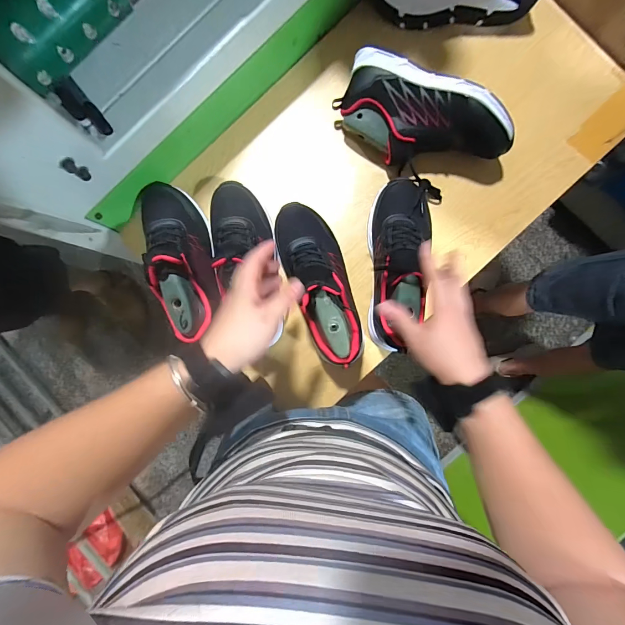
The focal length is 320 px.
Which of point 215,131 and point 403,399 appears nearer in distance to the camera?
point 215,131

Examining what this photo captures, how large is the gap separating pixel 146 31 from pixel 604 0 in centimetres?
67.7

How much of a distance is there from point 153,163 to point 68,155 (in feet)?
0.413

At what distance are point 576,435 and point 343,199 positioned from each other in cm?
108.5

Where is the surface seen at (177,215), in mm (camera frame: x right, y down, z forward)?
(-215, -155, 510)

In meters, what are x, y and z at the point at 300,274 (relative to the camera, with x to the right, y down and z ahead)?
(-0.018, -0.054, 0.458)

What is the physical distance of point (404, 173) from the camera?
53.8cm

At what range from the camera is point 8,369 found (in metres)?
1.292

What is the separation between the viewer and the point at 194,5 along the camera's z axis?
427mm

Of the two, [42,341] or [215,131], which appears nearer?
[215,131]

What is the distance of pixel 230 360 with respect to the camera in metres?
0.296

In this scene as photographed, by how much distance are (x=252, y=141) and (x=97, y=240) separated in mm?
311

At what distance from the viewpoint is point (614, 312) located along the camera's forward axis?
23.36 inches

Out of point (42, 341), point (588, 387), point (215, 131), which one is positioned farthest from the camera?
point (42, 341)

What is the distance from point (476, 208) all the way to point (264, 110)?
40.0cm

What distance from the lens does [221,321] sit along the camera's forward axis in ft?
1.009

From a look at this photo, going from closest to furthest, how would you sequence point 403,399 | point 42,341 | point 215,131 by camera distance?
point 215,131 < point 403,399 < point 42,341

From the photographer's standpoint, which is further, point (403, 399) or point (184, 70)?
point (403, 399)

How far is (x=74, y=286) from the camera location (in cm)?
105.0

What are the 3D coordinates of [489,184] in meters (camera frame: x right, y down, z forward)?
(0.299, -0.217, 0.539)

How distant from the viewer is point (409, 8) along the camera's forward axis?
0.519m

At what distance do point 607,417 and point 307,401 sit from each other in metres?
0.974

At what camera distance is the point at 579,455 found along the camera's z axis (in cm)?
100.1
